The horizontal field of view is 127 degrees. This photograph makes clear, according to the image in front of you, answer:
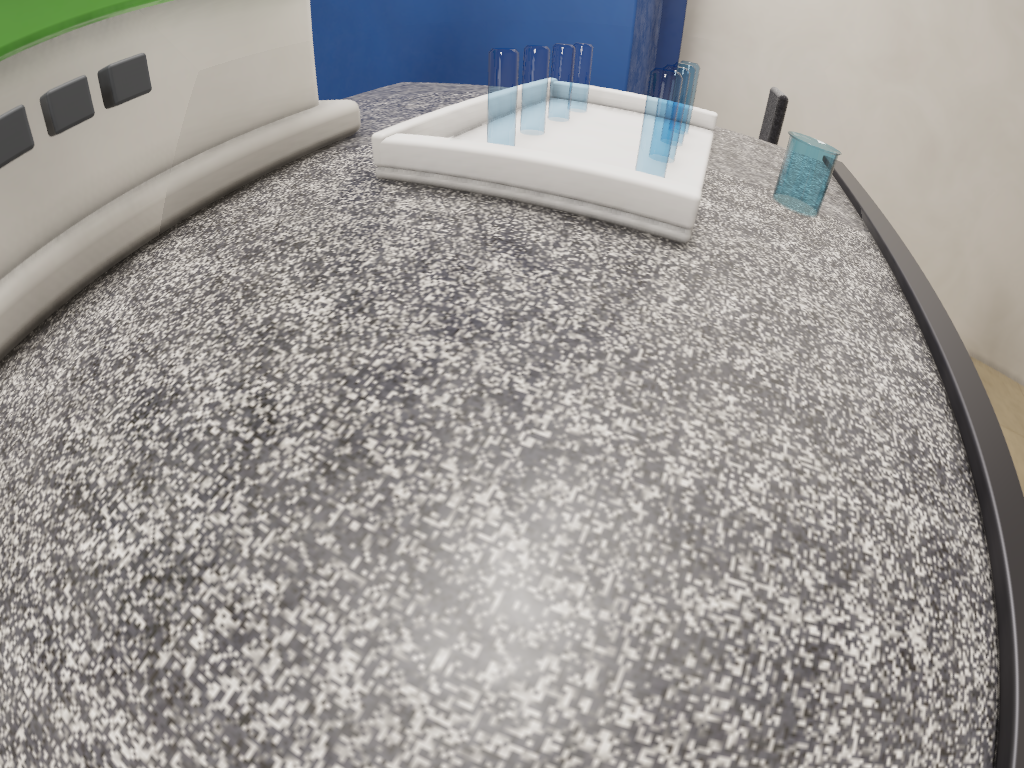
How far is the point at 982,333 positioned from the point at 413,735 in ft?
9.732

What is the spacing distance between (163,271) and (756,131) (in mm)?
2177

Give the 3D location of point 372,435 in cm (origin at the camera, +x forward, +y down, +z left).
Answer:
(22.0, 2.5, 6.9)

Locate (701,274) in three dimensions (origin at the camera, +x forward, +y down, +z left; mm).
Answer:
(345, -88, -152)

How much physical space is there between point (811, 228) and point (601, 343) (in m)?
0.388

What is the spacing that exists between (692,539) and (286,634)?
174 mm

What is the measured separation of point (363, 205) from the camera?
41.5 centimetres

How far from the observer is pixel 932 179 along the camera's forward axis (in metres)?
1.329

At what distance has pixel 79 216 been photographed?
30.4 centimetres

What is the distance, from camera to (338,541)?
0.587 feet

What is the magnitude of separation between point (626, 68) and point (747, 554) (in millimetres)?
1341

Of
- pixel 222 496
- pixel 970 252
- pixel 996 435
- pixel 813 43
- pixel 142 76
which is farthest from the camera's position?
pixel 970 252

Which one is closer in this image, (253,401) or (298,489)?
(298,489)

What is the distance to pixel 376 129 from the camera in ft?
2.100

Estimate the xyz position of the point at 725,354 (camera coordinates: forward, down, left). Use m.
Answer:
(0.275, -0.019, -0.137)

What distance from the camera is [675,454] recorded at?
0.219 m

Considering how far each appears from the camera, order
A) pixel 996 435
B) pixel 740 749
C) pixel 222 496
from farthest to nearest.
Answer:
pixel 996 435 → pixel 222 496 → pixel 740 749

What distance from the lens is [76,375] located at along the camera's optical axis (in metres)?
0.238

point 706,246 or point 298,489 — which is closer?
point 298,489

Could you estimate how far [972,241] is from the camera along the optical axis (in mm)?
1360

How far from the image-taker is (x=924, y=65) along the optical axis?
1042mm

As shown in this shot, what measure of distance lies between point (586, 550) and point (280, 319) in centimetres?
24.1

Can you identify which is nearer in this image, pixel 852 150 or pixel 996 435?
pixel 996 435
